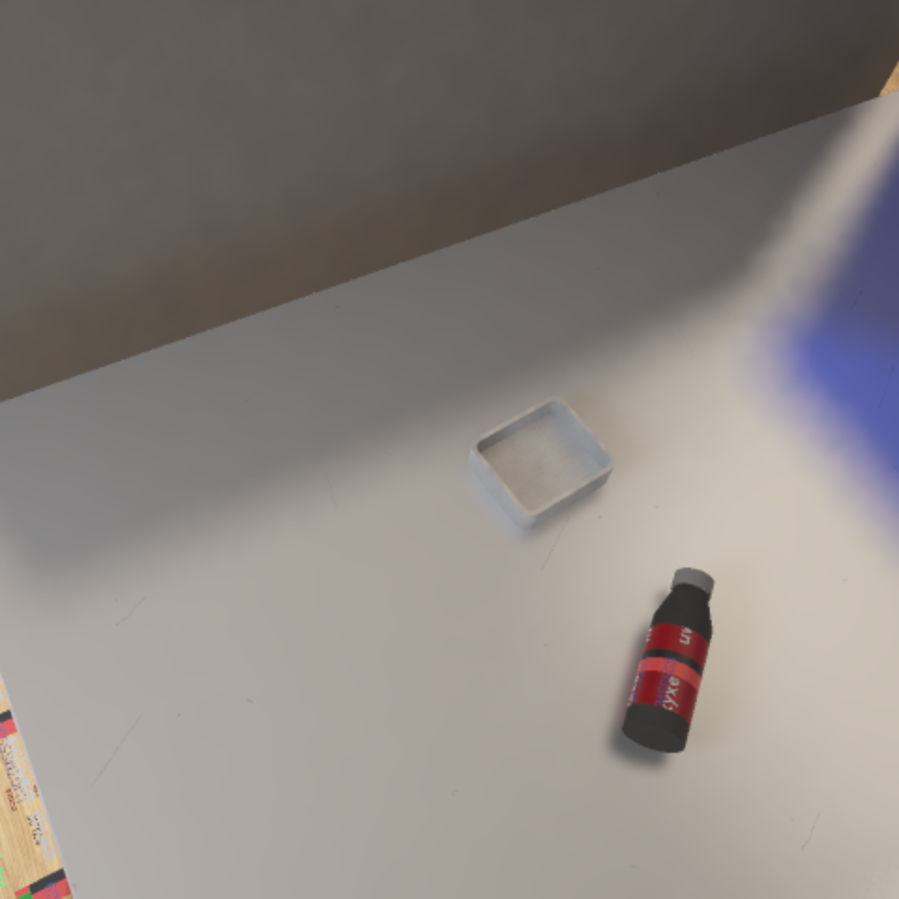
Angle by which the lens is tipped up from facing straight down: 32°
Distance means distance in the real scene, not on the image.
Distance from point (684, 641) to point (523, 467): 19.5 centimeters
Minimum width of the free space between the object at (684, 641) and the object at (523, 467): 9.5 centimeters
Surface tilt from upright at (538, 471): 90°
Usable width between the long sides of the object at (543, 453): 7.4 centimeters
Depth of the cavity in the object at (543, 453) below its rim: 2.1 centimeters
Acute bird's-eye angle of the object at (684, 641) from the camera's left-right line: 70°
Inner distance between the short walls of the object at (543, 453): 8.8 centimeters
